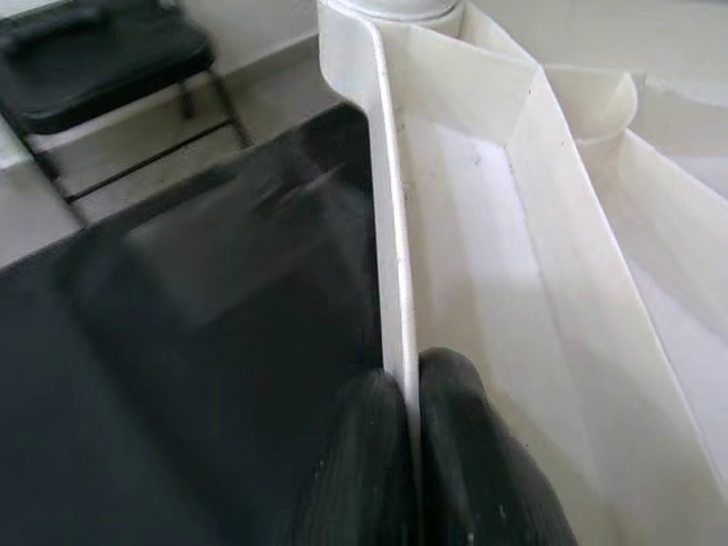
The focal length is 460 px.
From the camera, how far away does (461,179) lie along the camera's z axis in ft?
0.598

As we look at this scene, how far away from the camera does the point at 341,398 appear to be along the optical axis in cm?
7.8

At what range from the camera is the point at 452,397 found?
0.244 ft

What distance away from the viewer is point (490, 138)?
19.6cm

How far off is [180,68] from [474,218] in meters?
0.911

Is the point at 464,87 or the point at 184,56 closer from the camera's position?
the point at 464,87

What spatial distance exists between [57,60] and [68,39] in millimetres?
55

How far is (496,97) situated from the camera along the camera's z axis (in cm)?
18.8

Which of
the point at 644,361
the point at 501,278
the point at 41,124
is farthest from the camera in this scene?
the point at 41,124

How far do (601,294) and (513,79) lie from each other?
99mm

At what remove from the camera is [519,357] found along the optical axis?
13.2 cm

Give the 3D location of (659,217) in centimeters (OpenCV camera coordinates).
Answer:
(11.4, -1.9, 17.7)

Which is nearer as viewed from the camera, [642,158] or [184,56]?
[642,158]

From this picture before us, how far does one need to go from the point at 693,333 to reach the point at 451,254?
0.270 ft

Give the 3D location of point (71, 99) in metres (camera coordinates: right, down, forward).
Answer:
(-0.515, -0.295, 0.820)

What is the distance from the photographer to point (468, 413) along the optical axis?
71 mm

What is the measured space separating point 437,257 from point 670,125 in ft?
0.491

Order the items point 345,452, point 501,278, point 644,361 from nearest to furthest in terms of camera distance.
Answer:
point 345,452 < point 644,361 < point 501,278

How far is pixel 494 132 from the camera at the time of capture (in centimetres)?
19.5

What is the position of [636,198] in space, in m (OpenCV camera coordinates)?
(0.111, -0.027, 0.188)

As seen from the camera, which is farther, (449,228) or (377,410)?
(449,228)

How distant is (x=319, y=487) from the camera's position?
0.062m

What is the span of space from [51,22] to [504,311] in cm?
99.6
